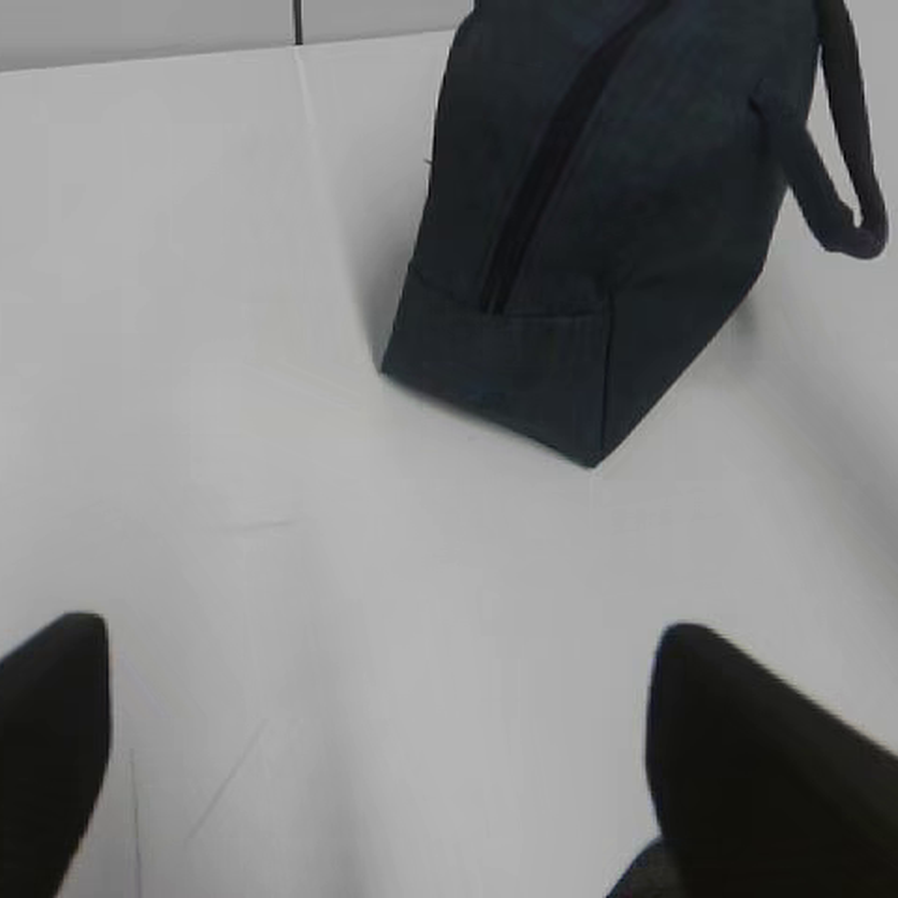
Would the gripper still be short of the lunch bag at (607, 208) after advancing 20 cm in the direction it points?
=> yep
pointing at the lunch bag: required horizontal and vertical move
=> right: 8.7 cm and up: 2.5 cm
